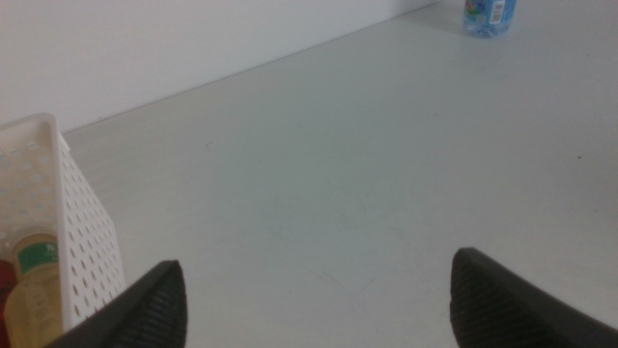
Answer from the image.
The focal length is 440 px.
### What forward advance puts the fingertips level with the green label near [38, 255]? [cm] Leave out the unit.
23.7

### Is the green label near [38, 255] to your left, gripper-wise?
Yes.

